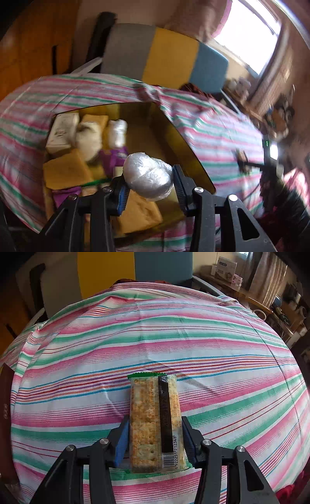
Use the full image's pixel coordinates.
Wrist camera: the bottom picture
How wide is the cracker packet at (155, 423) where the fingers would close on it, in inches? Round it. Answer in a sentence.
The cracker packet at (155, 423) is roughly 2 inches across.
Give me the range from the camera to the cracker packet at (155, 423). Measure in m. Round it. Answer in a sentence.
The depth of the cracker packet at (155, 423) is 0.10 metres.
